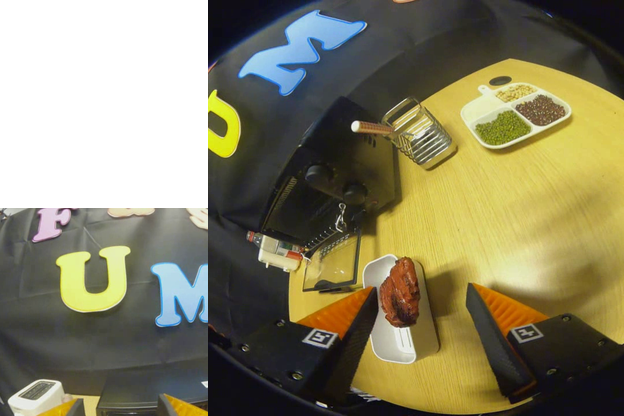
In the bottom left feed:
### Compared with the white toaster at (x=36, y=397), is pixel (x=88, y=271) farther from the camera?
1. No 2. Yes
2

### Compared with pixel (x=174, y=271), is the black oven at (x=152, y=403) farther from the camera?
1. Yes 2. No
2

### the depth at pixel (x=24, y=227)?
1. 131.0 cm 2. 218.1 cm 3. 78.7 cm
3

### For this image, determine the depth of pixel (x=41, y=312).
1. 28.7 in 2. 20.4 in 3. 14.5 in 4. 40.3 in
1

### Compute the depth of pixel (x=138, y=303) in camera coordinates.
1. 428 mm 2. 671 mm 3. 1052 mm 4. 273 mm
2

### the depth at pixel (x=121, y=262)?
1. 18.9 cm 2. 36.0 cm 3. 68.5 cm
3

